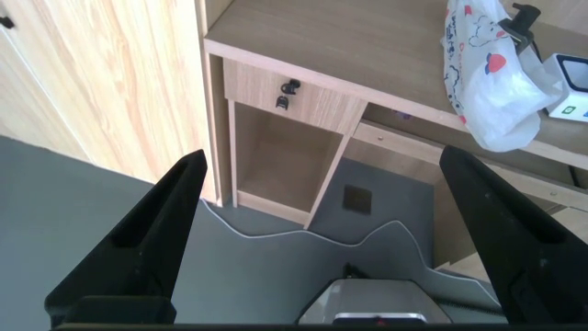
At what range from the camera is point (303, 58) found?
0.551m

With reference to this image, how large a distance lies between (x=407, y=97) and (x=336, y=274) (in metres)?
0.717

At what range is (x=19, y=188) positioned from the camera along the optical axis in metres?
1.058

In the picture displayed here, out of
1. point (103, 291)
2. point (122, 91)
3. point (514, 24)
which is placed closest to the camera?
point (103, 291)

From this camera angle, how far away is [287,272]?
3.385ft

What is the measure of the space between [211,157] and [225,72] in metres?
0.298

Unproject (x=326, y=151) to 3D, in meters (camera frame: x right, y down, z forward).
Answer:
(0.136, -0.075, 1.173)

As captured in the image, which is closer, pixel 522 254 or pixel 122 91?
pixel 522 254

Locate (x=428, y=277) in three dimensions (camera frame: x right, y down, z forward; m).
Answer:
(0.505, 0.392, 1.100)

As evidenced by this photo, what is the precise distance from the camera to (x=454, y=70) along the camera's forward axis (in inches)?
20.66

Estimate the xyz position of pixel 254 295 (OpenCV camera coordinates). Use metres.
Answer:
(-0.122, 0.406, 0.976)

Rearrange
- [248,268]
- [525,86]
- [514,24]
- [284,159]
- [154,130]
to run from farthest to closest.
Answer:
[284,159] > [248,268] > [154,130] > [514,24] > [525,86]

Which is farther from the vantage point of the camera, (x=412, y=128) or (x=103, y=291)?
(x=412, y=128)

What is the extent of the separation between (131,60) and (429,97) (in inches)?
23.62

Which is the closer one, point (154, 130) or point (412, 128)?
point (412, 128)

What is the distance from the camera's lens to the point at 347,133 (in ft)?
2.145

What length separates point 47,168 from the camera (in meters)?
1.111

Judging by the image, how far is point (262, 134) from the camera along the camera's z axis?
1107 millimetres

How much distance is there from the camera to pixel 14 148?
1137 millimetres

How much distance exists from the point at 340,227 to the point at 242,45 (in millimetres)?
802

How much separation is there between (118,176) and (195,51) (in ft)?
2.561

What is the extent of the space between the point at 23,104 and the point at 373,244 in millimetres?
1222

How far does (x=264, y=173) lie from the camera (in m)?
1.078
